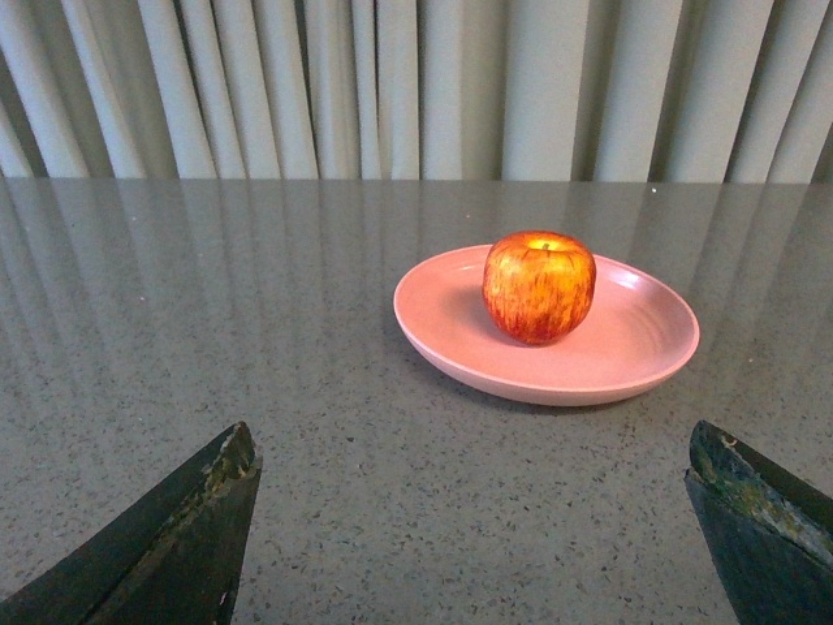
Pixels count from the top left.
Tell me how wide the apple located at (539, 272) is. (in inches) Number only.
2.7
